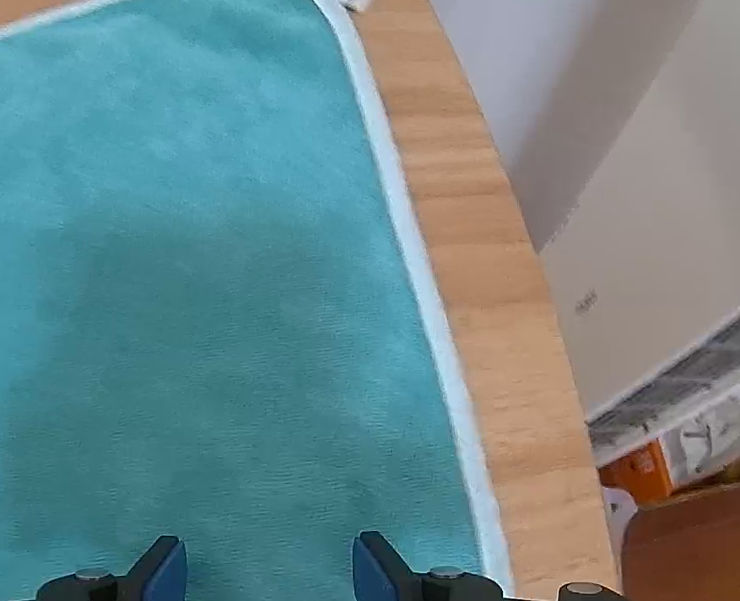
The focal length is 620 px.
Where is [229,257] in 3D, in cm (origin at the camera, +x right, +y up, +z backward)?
(-4.6, 1.5, -21.4)

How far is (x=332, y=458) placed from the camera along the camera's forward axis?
0.184 meters

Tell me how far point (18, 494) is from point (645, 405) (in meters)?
0.502

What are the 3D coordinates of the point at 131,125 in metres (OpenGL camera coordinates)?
(-0.091, 0.072, -0.239)

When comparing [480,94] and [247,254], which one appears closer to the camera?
[247,254]

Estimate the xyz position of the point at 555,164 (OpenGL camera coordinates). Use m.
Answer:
(0.208, 0.154, -0.692)

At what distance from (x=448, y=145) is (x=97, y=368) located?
6.41 inches

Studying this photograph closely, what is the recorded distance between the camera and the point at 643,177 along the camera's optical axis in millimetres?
431

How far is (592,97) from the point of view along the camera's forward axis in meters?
0.588

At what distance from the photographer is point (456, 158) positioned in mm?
259

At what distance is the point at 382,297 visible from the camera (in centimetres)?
21.4

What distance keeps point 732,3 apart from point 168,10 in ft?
1.019

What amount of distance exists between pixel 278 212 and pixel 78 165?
0.081 metres

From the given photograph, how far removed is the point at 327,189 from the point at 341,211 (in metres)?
0.011

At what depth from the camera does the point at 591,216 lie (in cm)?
51.7

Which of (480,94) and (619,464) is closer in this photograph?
(480,94)

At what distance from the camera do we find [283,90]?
256 mm

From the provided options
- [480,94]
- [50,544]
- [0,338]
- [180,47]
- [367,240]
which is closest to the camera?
[50,544]

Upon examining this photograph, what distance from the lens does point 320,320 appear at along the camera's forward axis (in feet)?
0.678

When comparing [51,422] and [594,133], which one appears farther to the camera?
[594,133]

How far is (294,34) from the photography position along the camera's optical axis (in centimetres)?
26.9

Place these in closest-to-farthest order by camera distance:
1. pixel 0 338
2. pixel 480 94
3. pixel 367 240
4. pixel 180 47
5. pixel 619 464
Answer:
pixel 0 338
pixel 367 240
pixel 180 47
pixel 480 94
pixel 619 464

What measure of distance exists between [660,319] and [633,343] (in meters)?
0.041
